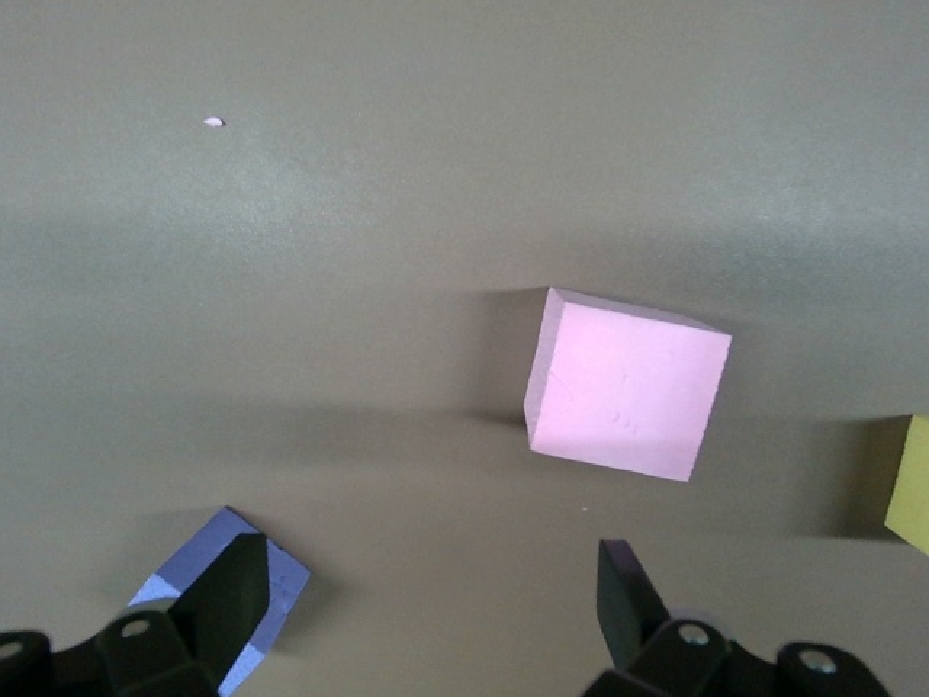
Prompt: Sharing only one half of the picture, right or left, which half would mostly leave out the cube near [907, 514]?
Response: left

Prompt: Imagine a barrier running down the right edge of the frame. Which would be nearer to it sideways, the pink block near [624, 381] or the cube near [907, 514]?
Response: the cube

